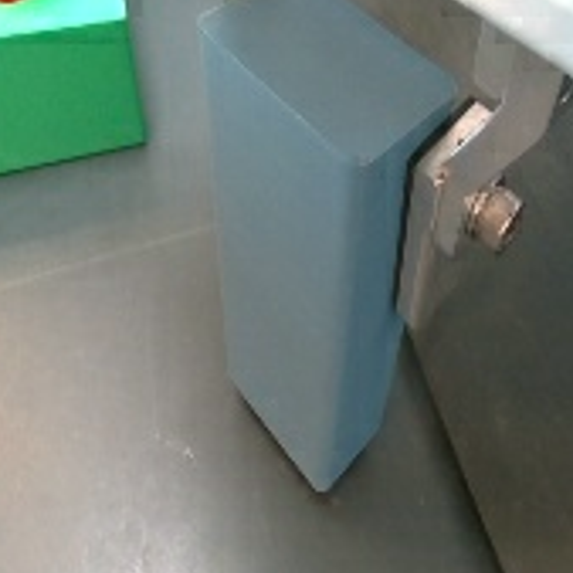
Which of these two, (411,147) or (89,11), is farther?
(89,11)

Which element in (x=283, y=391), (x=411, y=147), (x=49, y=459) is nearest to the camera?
(x=411, y=147)

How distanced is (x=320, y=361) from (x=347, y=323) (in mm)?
15

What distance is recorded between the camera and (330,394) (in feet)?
0.46

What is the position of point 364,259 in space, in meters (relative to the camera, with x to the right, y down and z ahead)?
(0.017, -0.004, 0.114)

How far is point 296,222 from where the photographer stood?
0.393ft

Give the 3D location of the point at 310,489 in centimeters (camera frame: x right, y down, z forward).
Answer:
(0.8, 5.3, 18.1)

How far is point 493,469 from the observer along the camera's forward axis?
16.9 cm

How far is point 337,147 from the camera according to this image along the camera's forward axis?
10.1 cm

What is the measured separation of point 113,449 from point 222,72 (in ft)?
0.37

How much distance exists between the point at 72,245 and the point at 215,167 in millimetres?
117

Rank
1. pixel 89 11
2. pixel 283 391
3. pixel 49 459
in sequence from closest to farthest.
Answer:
pixel 283 391 < pixel 49 459 < pixel 89 11

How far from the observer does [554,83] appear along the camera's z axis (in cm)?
8.8

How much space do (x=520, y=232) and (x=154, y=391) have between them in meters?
0.14

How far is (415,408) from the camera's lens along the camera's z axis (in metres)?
0.20

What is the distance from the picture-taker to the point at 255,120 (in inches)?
4.58

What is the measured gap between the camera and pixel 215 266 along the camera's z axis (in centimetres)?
22.7

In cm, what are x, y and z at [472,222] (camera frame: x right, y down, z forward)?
(3.9, -1.0, 10.9)

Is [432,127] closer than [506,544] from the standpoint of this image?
Yes

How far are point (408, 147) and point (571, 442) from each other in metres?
0.10

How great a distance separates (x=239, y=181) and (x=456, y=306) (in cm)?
9.8

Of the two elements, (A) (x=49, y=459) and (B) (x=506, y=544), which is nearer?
(B) (x=506, y=544)

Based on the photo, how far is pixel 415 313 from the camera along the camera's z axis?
0.419 ft
